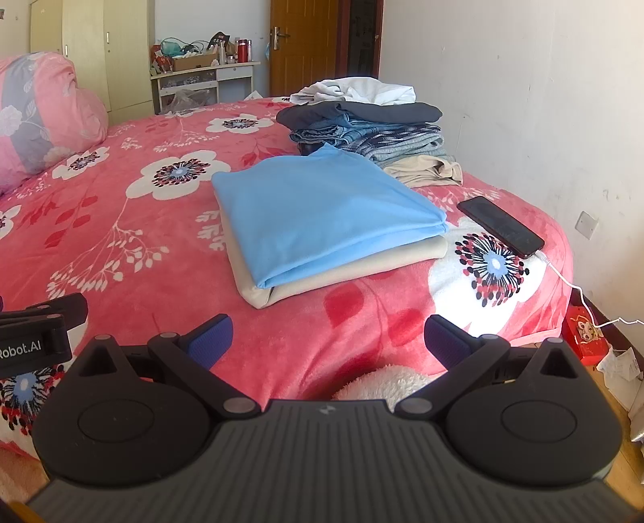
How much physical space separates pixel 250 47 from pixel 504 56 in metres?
1.84

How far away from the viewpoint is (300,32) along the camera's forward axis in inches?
76.75

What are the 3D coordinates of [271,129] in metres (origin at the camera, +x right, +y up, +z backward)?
(-0.174, 0.366, -0.852)

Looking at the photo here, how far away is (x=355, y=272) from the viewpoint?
0.32m

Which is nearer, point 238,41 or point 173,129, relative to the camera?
point 173,129

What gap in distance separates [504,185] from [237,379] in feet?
4.68

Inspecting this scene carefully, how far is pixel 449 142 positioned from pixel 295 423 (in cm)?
171.5

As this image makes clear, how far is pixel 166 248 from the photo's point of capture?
15.28 inches

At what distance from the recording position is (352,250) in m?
0.30

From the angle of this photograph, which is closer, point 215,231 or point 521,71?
point 215,231

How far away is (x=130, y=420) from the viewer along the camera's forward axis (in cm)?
4.6

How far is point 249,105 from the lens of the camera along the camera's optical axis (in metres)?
1.18

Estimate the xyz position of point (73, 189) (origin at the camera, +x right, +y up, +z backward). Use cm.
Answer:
(-65.6, 15.7, -56.1)

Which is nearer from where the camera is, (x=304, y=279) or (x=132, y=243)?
(x=304, y=279)

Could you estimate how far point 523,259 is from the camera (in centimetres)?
39.7

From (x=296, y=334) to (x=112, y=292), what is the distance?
0.25 meters

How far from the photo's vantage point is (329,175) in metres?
0.41

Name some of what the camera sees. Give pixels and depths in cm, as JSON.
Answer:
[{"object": "pink floral blanket", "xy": [120, 225], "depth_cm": 44.0}, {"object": "folded light blue garment", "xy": [317, 209], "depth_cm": 34.1}, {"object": "black phone", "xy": [501, 225], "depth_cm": 45.4}]
